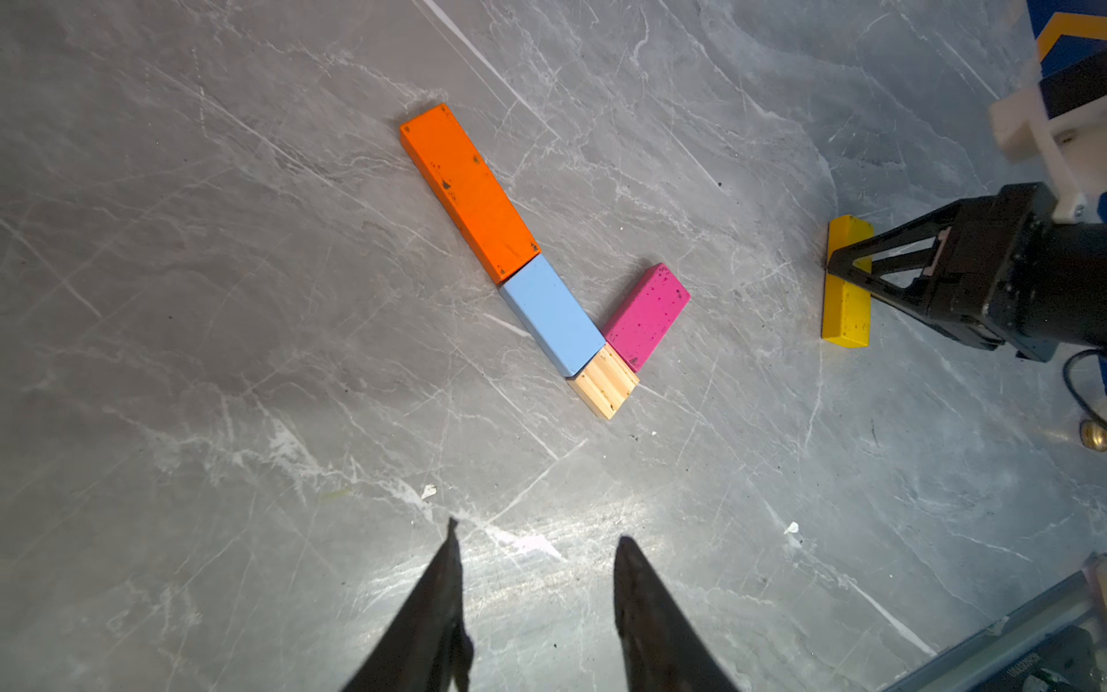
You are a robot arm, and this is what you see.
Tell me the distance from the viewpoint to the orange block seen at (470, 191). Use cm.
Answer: 20.3 centimeters
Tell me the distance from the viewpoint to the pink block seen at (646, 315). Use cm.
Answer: 23.0 centimeters
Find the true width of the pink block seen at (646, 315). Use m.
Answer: 0.032 meters
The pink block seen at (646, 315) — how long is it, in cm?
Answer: 6.0 centimeters
